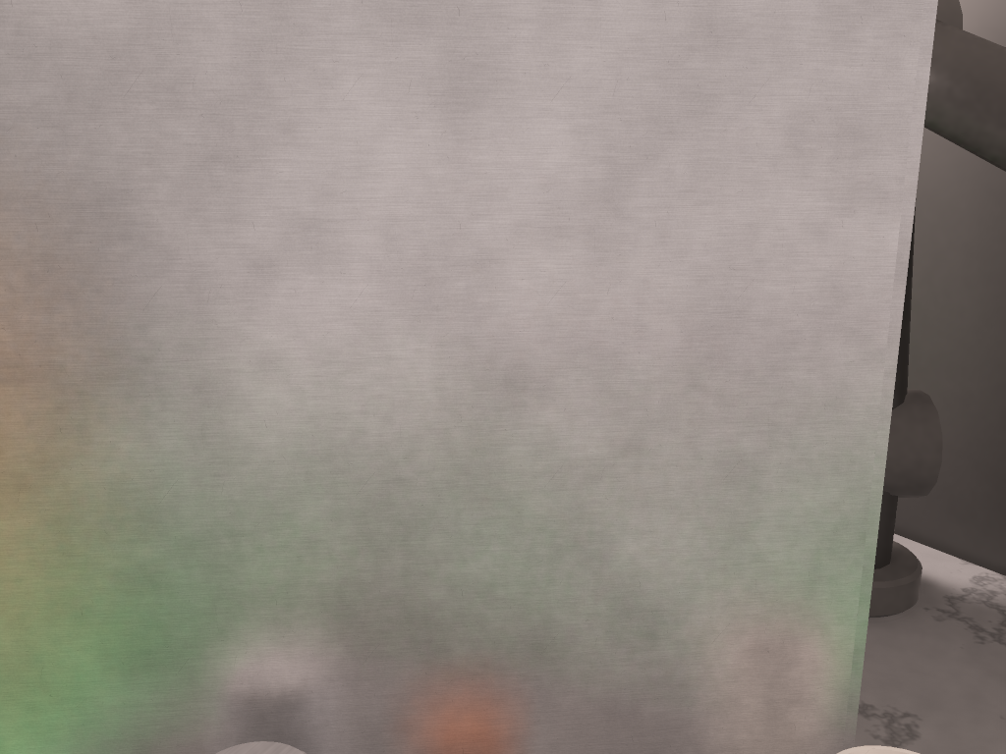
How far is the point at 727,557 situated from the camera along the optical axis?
19.65 inches

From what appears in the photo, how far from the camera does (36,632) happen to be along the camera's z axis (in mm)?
463

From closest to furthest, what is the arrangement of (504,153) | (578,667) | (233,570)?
1. (504,153)
2. (233,570)
3. (578,667)

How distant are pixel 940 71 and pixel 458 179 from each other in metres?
0.481

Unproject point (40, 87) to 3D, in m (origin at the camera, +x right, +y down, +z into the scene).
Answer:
(-0.198, -0.124, 0.403)

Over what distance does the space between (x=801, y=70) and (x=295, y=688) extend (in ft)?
1.300

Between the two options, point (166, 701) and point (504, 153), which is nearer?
point (504, 153)

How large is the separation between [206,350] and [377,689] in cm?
19.9

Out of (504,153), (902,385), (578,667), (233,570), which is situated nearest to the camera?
(504,153)

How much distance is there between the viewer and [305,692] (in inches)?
19.25

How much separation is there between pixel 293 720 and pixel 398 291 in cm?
23.4

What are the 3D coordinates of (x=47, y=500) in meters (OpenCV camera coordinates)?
(-0.217, 0.059, 0.448)

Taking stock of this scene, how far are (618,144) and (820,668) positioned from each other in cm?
30.9

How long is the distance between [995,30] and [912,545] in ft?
1.683

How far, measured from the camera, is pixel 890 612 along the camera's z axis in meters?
0.837

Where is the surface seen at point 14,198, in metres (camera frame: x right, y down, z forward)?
(-0.215, -0.078, 0.413)

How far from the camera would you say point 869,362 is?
481 millimetres

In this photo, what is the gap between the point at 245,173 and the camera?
0.422 meters

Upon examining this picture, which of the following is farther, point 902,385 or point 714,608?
point 902,385

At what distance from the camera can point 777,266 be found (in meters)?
0.463

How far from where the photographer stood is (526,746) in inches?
20.19

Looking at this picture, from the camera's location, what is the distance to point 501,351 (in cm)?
45.6

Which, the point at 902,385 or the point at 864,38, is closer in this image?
the point at 864,38
